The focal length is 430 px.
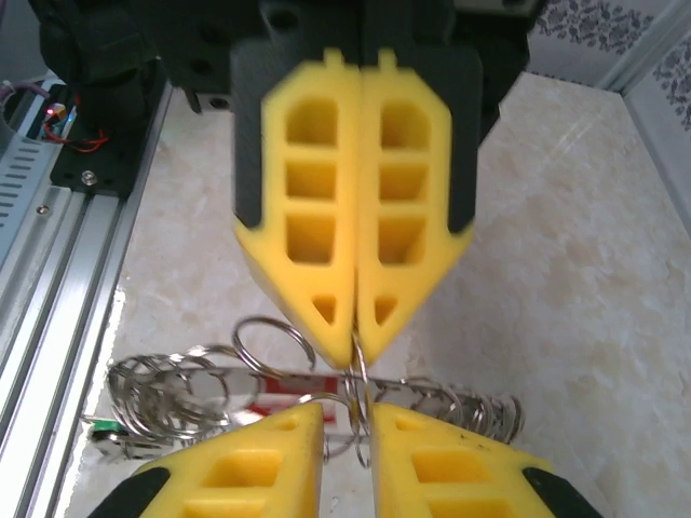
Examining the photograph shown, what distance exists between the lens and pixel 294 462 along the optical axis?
0.066 m

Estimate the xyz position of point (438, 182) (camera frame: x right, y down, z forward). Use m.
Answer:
(0.020, -0.017, 0.090)

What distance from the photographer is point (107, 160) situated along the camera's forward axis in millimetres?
416

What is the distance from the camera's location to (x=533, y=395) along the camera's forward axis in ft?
1.354

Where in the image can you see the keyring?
(481, 414)

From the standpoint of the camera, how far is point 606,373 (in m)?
0.445

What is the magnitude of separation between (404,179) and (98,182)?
40.3 cm

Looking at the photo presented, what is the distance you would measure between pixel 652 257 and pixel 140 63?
634 mm

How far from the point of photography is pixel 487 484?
0.060 m

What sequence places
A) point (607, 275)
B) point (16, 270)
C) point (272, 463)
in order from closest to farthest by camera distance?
1. point (272, 463)
2. point (16, 270)
3. point (607, 275)

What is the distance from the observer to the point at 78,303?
0.355 metres

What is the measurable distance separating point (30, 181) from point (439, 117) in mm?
444

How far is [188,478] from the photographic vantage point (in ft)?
0.203

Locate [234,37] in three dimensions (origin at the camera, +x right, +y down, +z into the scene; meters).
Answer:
(-0.028, -0.056, 0.104)

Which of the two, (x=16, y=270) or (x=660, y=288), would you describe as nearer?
(x=16, y=270)

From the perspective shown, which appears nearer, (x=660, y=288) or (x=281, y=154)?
(x=281, y=154)

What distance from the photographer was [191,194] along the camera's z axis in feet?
1.416

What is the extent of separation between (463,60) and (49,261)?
0.398 metres
